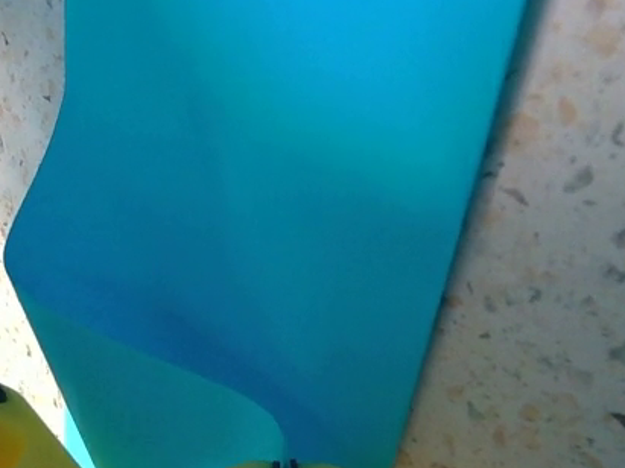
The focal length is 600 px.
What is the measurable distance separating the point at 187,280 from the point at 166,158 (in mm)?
23

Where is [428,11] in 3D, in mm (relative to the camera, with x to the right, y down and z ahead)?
(14, -27, 74)

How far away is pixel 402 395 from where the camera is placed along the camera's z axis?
0.086 metres

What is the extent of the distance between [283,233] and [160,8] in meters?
0.045

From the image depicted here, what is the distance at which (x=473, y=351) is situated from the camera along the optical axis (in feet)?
0.264

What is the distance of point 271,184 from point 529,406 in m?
0.049

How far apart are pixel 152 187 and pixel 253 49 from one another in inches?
1.39

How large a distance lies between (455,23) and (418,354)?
4.3cm

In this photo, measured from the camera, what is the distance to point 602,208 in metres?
0.068

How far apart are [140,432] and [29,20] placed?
0.096 meters

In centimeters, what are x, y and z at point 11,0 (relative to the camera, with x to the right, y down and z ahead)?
(-7.0, -5.4, 13.6)

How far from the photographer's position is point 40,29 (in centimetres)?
13.1

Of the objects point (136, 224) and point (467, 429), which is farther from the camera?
point (136, 224)

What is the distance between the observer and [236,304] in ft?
0.339

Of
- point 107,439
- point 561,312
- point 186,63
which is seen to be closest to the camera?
point 561,312

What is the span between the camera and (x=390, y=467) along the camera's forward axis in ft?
0.297

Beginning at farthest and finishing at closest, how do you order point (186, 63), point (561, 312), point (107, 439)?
point (107, 439)
point (186, 63)
point (561, 312)

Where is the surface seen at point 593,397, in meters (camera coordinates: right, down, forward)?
(0.034, 0.020, 0.072)

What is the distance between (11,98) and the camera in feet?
0.473

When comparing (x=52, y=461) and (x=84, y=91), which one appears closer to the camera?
(x=52, y=461)

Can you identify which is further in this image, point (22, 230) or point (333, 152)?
point (22, 230)

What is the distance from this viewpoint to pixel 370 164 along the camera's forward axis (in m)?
0.082

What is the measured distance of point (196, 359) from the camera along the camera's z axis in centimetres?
11.2
